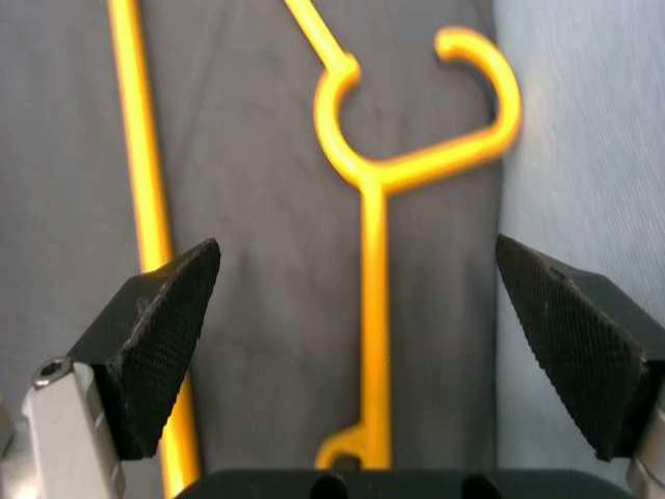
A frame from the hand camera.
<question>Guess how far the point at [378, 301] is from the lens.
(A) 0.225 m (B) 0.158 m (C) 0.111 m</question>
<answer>B</answer>
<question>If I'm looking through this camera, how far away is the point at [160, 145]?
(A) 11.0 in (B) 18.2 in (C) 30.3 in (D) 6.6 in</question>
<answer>D</answer>
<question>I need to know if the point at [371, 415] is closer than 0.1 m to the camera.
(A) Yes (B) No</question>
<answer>B</answer>
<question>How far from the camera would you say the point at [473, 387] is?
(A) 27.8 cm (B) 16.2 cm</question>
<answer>B</answer>
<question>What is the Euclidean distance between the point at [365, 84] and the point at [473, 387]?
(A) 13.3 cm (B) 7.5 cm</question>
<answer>A</answer>
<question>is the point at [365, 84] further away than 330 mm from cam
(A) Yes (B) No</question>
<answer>B</answer>
